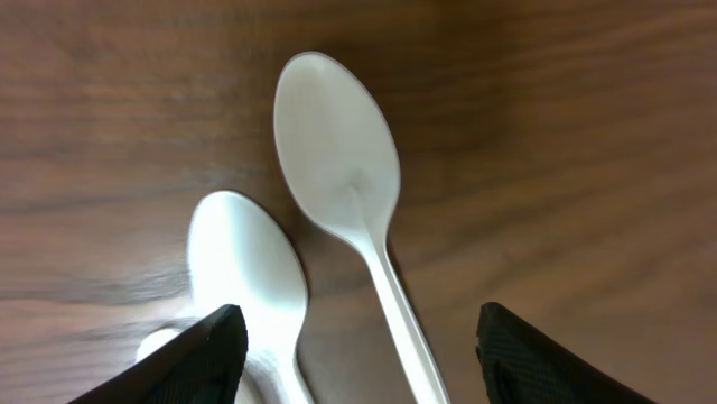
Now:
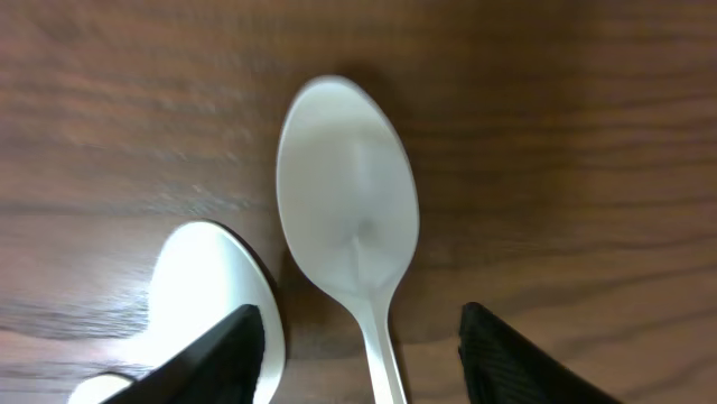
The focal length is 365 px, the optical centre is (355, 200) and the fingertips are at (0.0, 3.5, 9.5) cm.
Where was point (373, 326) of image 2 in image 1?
[375, 255]
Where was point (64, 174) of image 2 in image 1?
[102, 168]
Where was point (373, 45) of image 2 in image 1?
[339, 21]
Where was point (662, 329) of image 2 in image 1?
[622, 231]
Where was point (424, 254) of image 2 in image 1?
[408, 191]
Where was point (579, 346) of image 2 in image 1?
[554, 253]
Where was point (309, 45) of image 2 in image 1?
[285, 29]
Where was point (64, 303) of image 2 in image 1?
[120, 275]
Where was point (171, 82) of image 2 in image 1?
[176, 79]
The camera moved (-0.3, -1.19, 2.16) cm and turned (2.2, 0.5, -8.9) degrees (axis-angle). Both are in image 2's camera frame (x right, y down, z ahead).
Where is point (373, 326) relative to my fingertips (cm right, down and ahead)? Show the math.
Match in image 1: (375, 255)
Lens distortion: small
With the camera's turn undone = (375, 255) rotated by (-2.2, -0.5, 8.9) degrees = (362, 272)
Disparity in y = 272 - 326 = -54 px
Pixels from centre = 272 - 200 = 72 px
Depth = (focal length × move down - pixels from centre × move ahead) / disparity = (365 × (-1.19) - 72 × 2.16) / (-54) = (-434.35 - 155.52) / (-54) = -589.87 / (-54) = 10.9 cm
Right of the camera = (x - centre x) × depth / focal length = (373 - 355) × 10.9 / 365 = 0.5 cm
Down from the camera = (y - centre y) × depth / focal length = (326 - 200) × 10.9 / 365 = 3.8 cm
From the fingertips = (right, down, depth) - fingertips = (0.5, 3.8, 10.9) - (0.0, 3.5, 9.5) = (0.5, 0.3, 1.4) cm
If I closed now, would that point be between the fingertips? maybe
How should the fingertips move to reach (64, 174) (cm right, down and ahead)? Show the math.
Match in image 1: (102, 168)
Lens distortion: small
With the camera's turn undone = (102, 168) rotated by (-2.2, -0.5, 8.9) degrees = (105, 143)
Disparity in x = 105 - 64 = 41 px
Pixels from centre = 105 - 355 = -250 px
Depth = (focal length × move right - pixels from centre × move ahead) / disparity = (365 × (-0.3) - (-250) × 2.16) / 41 = (-109.5 - (-540)) / 41 = 430.5 / 41 = 10.5 cm
Right of the camera = (x - centre x) × depth / focal length = (64 - 355) × 10.5 / 365 = -8.4 cm
Down from the camera = (y - centre y) × depth / focal length = (174 - 200) × 10.5 / 365 = -0.7 cm
From the fingertips = (right, down, depth) - fingertips = (-8.4, -0.7, 10.5) - (0.0, 3.5, 9.5) = (-8.4, -4.2, 1.0) cm
If I closed now, would that point be between the fingertips? no
